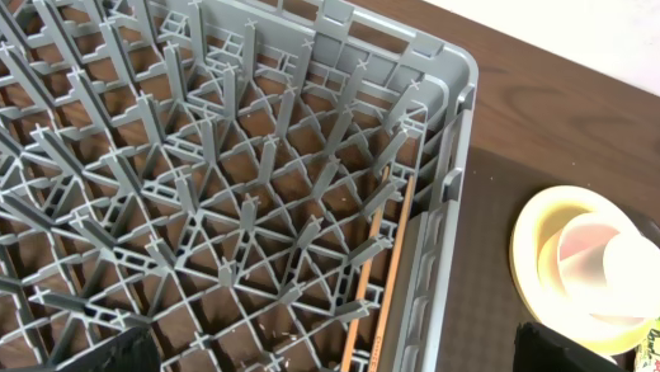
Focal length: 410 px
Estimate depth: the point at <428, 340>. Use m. approx. 0.302 metres
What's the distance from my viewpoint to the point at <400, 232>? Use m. approx. 0.410 metres
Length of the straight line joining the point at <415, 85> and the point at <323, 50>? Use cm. approx. 10.8 centimetres
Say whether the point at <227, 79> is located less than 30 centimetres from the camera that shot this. no
